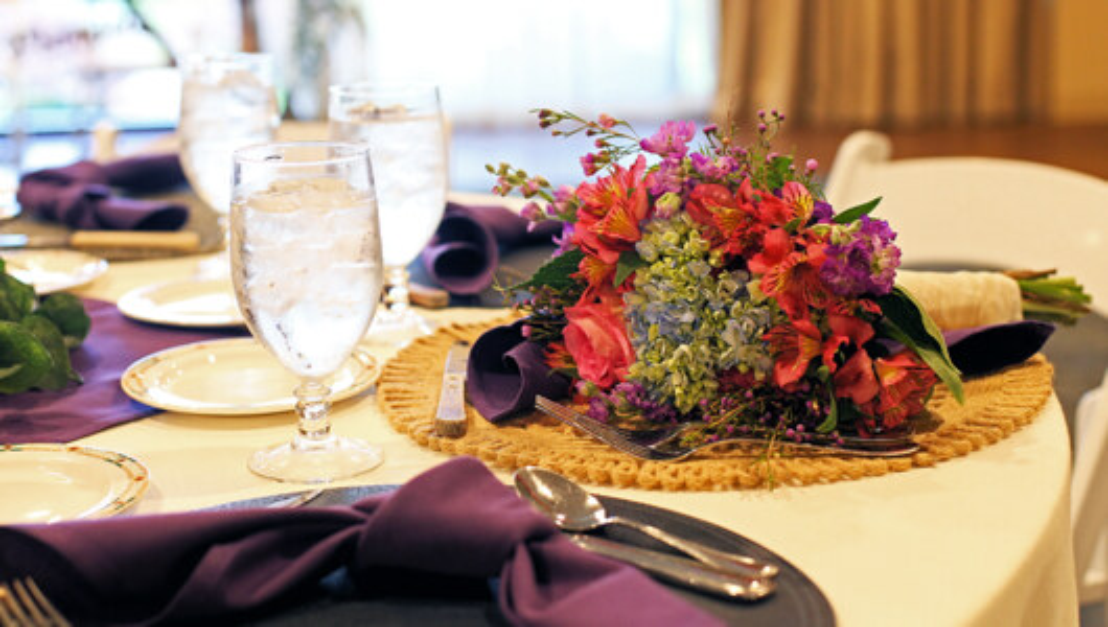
(1) How long is the wicker placemat, measured along its longest visible side?
[1] 13.0 inches [2] 20.4 inches
Solution: 1
(2) How far should the jaws open to grab the clear drinking glass seen at <306, 285>?
[1] 1.8 inches [2] 2.8 inches
Solution: 2
(3) Length of the folded purple napkin seen at <529, 375> (longest side)?
[1] 25.2 inches [2] 12.8 inches [3] 6.5 inches
Solution: 2
(4) Figure out the length of the silver fork seen at <678, 450>.
[1] 7.7 inches [2] 22.2 inches [3] 10.9 inches [4] 15.6 inches
Solution: 1
(5) Along whichever side is longest, how long is the clear drinking glass seen at <306, 285>?
[1] 9.6 inches [2] 6.5 inches
Solution: 2
